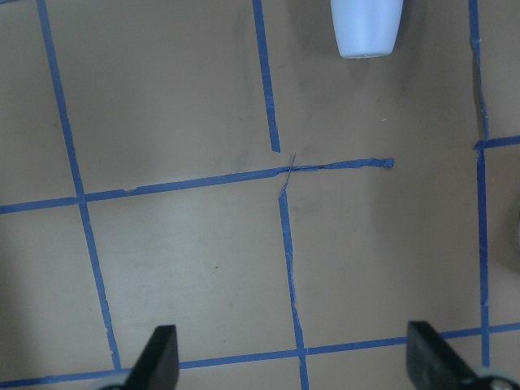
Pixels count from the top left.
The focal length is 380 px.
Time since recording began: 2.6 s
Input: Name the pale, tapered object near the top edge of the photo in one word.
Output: Cup
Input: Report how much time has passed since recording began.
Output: 2.6 seconds have passed since recording began.
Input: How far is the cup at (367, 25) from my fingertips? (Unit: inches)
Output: The distance from the fingertips to the cup at (367, 25) is 12.2 inches.
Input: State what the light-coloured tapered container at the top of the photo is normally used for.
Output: It is normally used for holding drinks.
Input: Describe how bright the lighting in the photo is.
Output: Fairly dim
